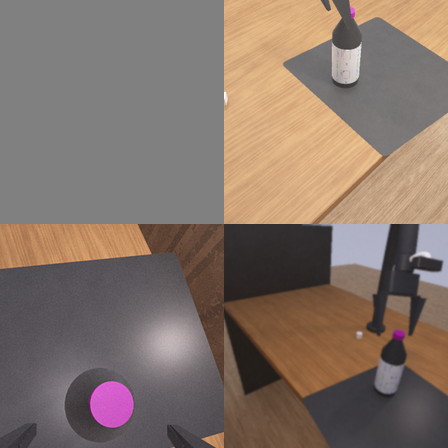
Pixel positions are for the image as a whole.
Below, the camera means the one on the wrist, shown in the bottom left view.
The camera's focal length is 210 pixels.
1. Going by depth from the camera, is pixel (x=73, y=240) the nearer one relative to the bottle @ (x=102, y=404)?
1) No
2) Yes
1)
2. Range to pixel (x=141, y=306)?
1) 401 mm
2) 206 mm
1)
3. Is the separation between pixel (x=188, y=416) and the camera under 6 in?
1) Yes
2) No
2)
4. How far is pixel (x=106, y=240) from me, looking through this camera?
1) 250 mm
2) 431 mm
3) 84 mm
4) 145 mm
2)
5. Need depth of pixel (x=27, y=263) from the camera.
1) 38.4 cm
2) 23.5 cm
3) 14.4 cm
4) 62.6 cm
1)
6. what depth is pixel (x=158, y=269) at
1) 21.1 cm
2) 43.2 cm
2)
